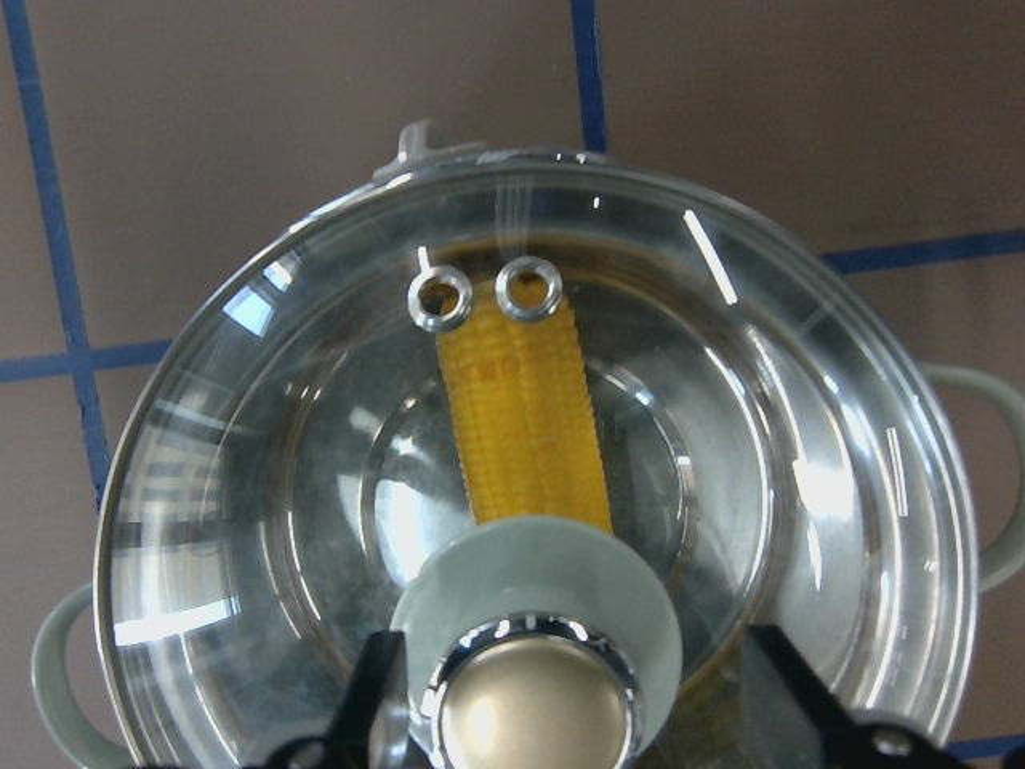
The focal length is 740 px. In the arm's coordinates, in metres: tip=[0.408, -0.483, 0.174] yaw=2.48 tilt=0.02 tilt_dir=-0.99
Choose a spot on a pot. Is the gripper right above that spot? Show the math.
Pot: at (340, 417)
Going straight down, the gripper lands at: (571, 652)
Gap right in the image ≈ -0.077 m
Gap up in the image ≈ 0.039 m
Image right, in the arm's axes = (cos(yaw), sin(yaw)) = (cos(2.48), sin(2.48)) = (-0.789, 0.614)
Image up, in the arm's axes = (-sin(yaw), cos(yaw)) = (-0.614, -0.789)
Move = gap right * image right + gap up * image up = -0.077 * (-0.789, 0.614) + 0.039 * (-0.614, -0.789) = (0.037, -0.078) m
New position = tip + move = (0.408, -0.483) + (0.037, -0.078) = (0.445, -0.561) m
Distance to move = sqrt(0.037^2 + (-0.078)^2) = 0.086 m
Lined up (within 0.02 m)? 0.086 >= 0.02, so no
